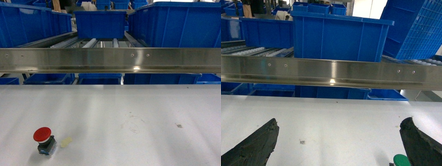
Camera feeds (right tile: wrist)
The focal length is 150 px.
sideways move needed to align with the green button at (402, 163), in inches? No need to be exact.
Roughly 6 inches to the right for the green button at (402, 163).

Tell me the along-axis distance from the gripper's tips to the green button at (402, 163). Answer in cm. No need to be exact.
Something like 11 centimetres.

